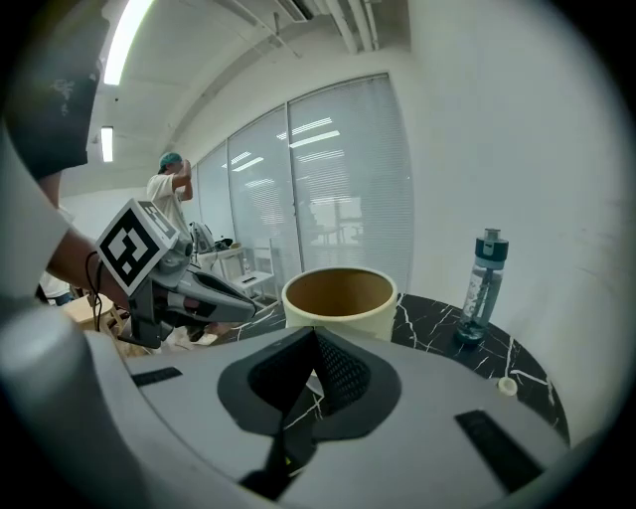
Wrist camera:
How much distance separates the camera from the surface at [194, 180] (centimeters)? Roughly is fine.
From the viewpoint of this photo, the surface at [194, 180] is 221 cm away.

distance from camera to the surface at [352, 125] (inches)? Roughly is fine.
The surface at [352, 125] has a depth from the camera of 42 in.

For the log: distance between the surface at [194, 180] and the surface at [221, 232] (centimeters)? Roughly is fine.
The distance of the surface at [194, 180] from the surface at [221, 232] is about 133 cm.

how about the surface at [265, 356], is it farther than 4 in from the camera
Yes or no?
no

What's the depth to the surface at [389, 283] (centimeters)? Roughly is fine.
The depth of the surface at [389, 283] is 23 cm.

